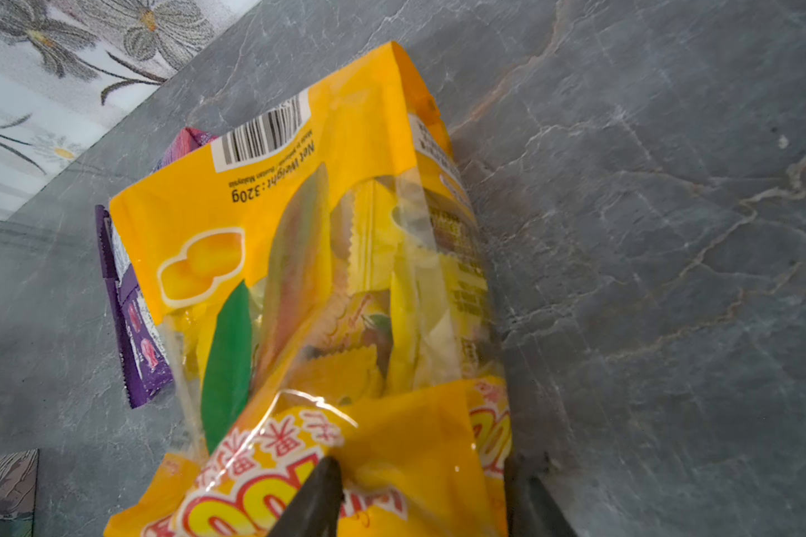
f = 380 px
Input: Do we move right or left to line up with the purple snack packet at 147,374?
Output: left
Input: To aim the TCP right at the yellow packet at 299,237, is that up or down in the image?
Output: up
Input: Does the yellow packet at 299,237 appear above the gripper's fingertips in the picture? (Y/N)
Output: Y
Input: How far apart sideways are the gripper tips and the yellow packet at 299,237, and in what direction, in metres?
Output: 0.036m left
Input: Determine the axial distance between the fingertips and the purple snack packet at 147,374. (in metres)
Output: approx. 0.126m
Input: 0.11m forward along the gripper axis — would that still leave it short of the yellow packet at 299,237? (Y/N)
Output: N
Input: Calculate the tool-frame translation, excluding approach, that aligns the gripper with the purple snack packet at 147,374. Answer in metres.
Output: 0.172m left and 0.081m down
